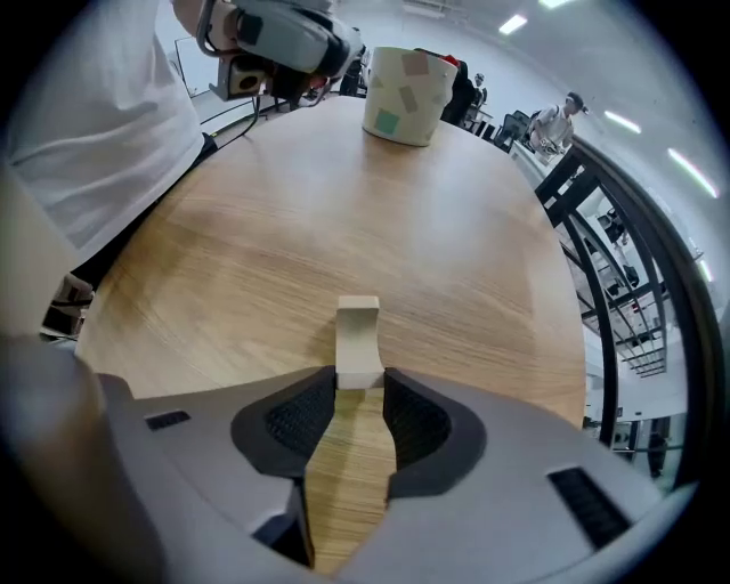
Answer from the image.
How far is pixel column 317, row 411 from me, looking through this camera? about 0.082 metres
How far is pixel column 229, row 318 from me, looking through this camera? about 0.129 metres
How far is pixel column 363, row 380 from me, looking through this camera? about 0.109 metres
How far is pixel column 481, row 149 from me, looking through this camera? about 0.428 metres
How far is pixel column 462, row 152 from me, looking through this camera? about 0.365 metres
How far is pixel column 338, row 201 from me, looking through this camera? about 0.202 metres
